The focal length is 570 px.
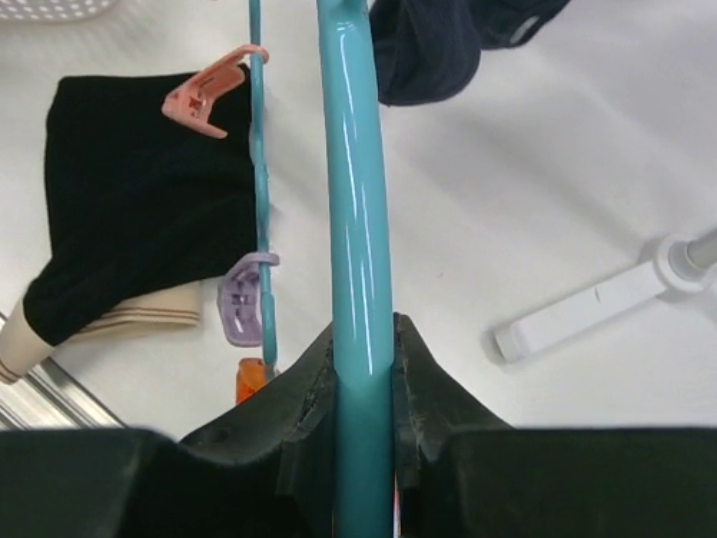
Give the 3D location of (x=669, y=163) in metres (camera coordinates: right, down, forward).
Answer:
(0.295, -0.100, 0.515)

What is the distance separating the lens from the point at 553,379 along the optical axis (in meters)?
0.452

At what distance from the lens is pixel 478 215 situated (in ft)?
1.576

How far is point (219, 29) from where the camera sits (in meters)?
0.496

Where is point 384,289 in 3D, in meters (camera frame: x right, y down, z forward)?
(0.005, 0.004, 0.112)

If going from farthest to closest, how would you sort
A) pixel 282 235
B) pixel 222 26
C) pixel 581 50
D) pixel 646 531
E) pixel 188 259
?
pixel 581 50 > pixel 222 26 > pixel 282 235 > pixel 188 259 > pixel 646 531

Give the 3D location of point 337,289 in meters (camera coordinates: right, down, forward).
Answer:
(-0.004, 0.004, 0.113)

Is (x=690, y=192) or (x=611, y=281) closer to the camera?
(x=611, y=281)

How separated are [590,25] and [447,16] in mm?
378

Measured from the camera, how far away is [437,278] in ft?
1.517

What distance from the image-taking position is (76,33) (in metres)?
0.480

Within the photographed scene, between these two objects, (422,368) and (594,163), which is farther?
(594,163)

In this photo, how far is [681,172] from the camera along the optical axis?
0.515 meters

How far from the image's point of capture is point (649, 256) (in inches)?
19.20

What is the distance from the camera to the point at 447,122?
1.638 ft

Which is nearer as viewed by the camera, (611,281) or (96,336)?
(96,336)

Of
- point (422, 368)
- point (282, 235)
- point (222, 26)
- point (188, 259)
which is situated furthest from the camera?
point (222, 26)

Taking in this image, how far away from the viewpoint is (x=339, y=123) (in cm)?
11.8

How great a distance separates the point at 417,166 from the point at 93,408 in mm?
311

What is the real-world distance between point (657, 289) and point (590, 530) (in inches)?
19.37

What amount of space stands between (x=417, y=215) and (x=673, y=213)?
243 millimetres

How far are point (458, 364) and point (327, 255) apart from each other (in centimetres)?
13.6

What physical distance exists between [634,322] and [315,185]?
295 mm
